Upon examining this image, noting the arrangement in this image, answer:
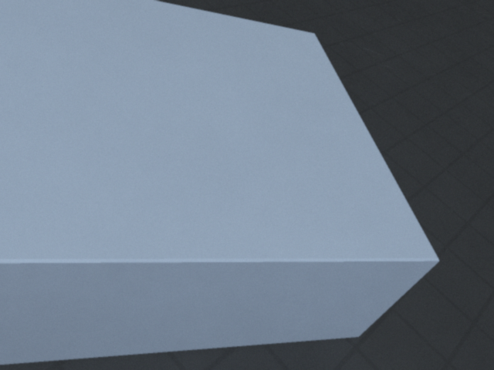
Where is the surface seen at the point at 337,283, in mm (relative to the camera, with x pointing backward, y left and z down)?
(-198, -36, 39)

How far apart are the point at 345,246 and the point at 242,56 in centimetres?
11.8

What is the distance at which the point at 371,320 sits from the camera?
23.7 cm

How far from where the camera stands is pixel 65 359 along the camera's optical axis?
0.20 m

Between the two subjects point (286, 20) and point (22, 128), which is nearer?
point (22, 128)

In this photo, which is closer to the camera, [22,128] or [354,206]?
[22,128]

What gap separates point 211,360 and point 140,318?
0.05 metres

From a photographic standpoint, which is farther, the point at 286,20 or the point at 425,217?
the point at 286,20

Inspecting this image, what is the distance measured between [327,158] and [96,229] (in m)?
0.11

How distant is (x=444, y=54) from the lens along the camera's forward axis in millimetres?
541

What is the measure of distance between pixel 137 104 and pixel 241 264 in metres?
0.08

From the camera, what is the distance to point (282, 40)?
0.28m

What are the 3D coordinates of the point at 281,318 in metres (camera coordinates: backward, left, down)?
(-0.212, -0.014, 0.056)

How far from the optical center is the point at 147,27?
9.64 inches

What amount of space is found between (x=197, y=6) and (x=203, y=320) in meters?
0.30

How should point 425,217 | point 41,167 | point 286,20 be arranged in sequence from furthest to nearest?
1. point 286,20
2. point 425,217
3. point 41,167

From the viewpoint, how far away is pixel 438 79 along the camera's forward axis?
0.49 metres

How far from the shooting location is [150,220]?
0.17 m

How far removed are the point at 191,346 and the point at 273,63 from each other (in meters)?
0.15

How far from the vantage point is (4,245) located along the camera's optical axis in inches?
5.62

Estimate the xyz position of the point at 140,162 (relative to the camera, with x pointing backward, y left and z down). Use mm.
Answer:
(-183, 39, -8)

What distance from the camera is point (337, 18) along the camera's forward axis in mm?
507

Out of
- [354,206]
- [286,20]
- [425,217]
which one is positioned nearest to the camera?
[354,206]
